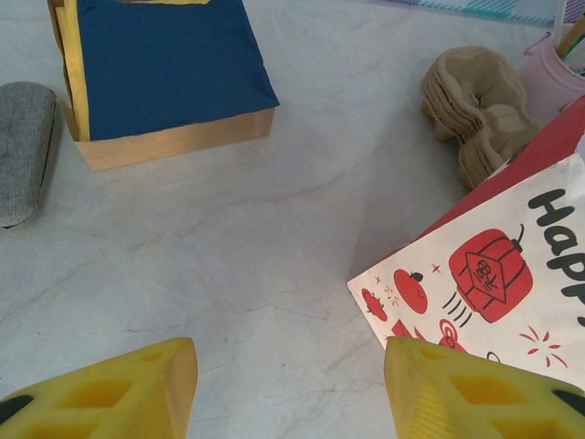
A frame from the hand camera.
how much to nudge the hand left or right for the grey case at x=29, y=105
Use centimetres.
left 26.4
Find the distance between the grey case at x=29, y=105 and the camera. Use centimetres. Number only.
36.4
fingertips to the blue sheet at x=169, y=66 under 98 centimeters? Yes or no?
yes
Where is the grey case at x=29, y=105 vertically relative to where my hand is pointing, in the wrist camera image? Use centimetres.
up 1.9
